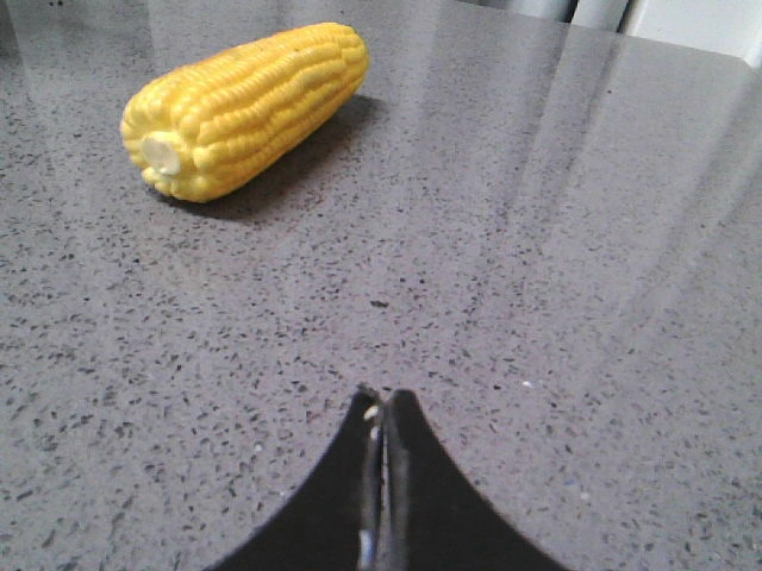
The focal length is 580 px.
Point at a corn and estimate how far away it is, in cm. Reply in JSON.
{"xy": [245, 107], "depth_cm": 22.4}
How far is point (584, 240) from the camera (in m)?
0.263
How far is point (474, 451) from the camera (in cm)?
16.3
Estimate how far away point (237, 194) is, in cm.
24.8
